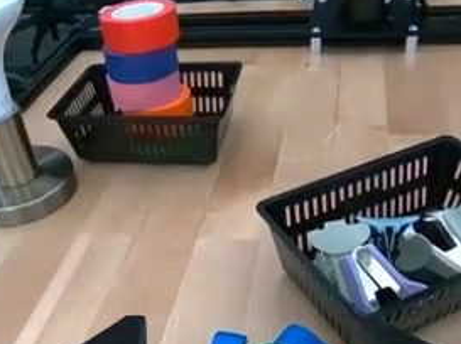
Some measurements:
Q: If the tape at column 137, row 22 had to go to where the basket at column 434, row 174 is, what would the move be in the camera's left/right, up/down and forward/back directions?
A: Right by 0.22 metres, down by 0.12 metres and back by 0.03 metres.
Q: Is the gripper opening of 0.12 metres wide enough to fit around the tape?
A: Yes.
